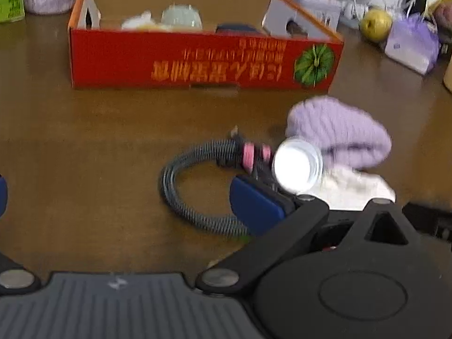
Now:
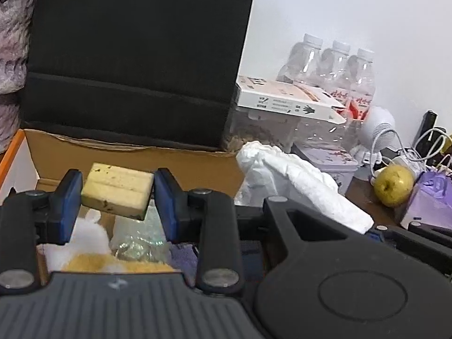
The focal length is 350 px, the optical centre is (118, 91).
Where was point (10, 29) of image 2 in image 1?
out of view
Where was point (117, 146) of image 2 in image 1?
out of view
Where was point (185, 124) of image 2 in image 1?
out of view
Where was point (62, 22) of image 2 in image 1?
out of view
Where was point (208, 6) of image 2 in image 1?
out of view
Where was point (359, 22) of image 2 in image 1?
out of view
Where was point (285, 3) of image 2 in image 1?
out of view
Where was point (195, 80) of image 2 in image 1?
out of view
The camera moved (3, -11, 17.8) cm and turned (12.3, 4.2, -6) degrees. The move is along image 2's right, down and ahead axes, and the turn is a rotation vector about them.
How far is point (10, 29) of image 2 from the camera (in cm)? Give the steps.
In image 1: out of view, so can't triangulate
Depth by eye ≈ 40.2 cm
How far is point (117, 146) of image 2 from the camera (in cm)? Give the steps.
In image 1: out of view, so can't triangulate
Depth by eye ≈ 40.5 cm
